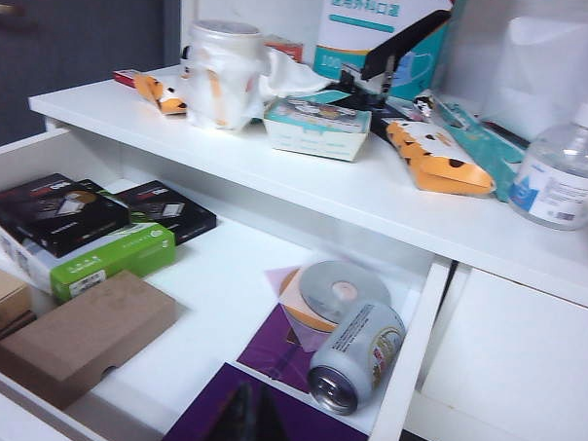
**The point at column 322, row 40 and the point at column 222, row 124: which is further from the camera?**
The point at column 322, row 40.

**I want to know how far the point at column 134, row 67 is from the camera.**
About 1.296 meters.

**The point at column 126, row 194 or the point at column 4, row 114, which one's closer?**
The point at column 126, row 194.

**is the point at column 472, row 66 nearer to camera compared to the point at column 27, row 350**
No.

